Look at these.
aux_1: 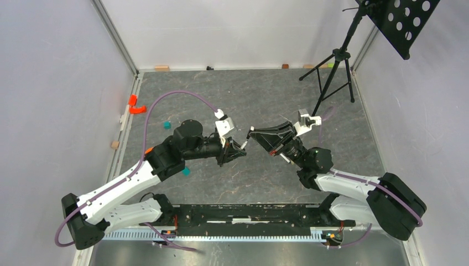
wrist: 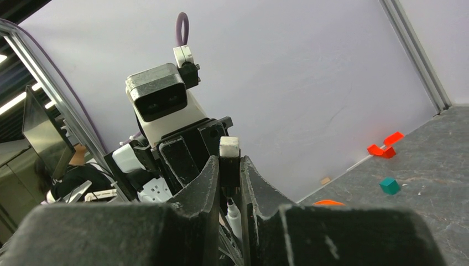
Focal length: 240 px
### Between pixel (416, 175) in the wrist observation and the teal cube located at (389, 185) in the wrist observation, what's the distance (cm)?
7.3

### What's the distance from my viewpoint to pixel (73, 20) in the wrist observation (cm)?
72.1

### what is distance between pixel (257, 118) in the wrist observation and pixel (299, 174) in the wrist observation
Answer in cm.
23.6

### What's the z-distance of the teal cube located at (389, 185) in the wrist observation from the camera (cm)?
52.4

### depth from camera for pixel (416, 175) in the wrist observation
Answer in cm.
53.5

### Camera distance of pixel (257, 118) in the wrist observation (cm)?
77.2

